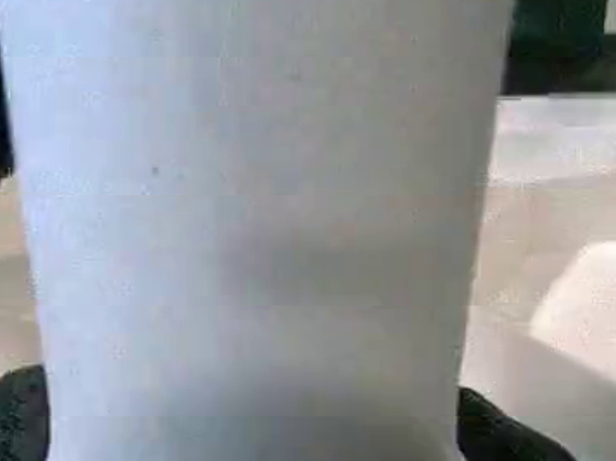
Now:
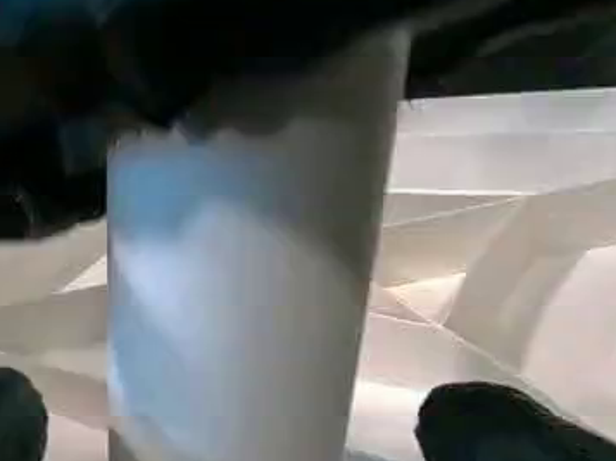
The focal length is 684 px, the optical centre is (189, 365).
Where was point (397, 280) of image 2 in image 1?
hidden
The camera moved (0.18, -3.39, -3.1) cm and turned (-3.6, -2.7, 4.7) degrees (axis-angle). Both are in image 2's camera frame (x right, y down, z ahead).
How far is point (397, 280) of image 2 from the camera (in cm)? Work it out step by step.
In image 1: hidden, so can't triangulate
Depth by eye: about 34.2 cm
